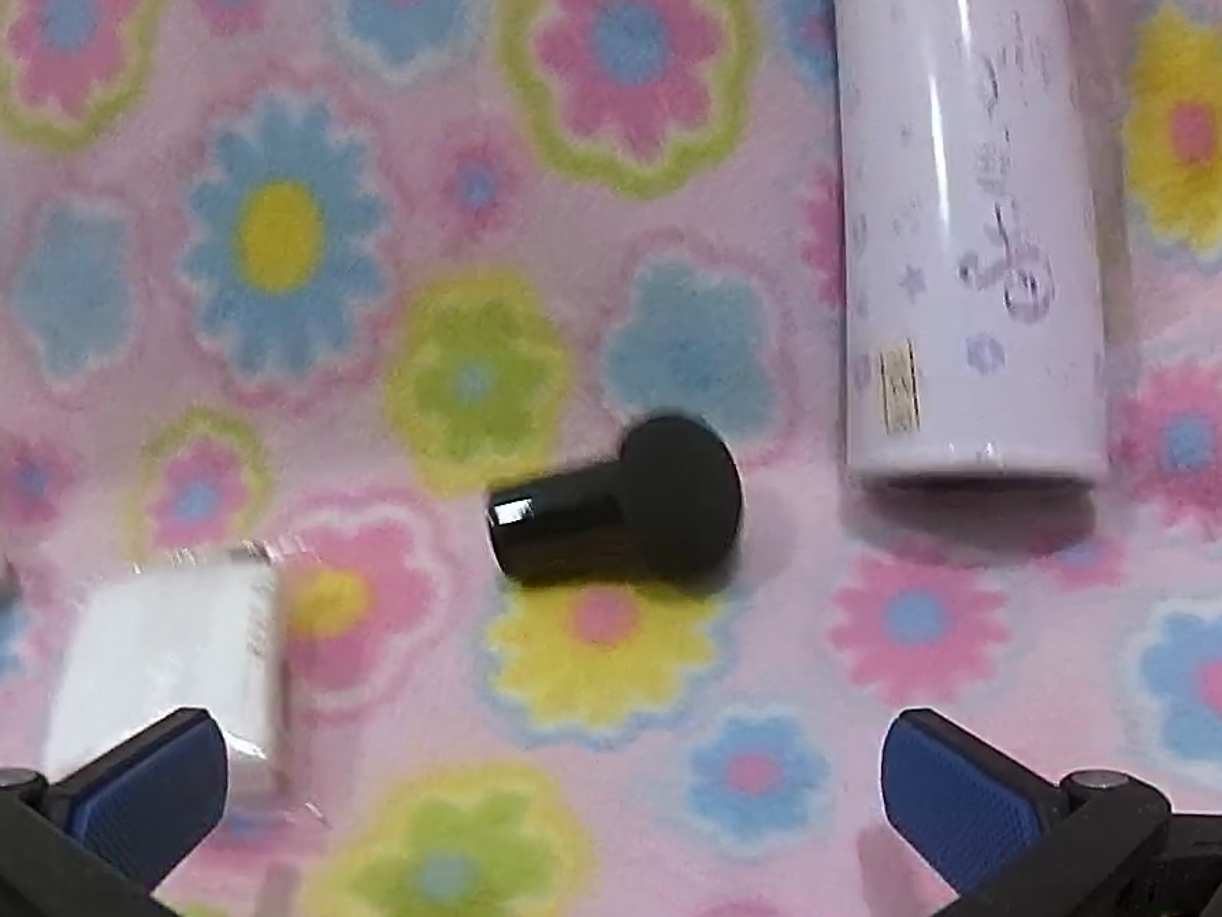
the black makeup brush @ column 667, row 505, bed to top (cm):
3.1
